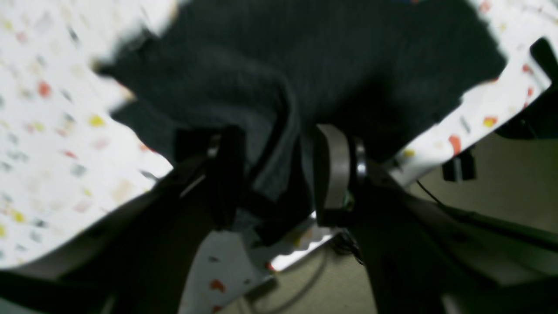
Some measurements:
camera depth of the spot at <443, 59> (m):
0.172
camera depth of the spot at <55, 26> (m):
0.186
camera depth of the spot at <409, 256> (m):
0.064
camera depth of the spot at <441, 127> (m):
0.185
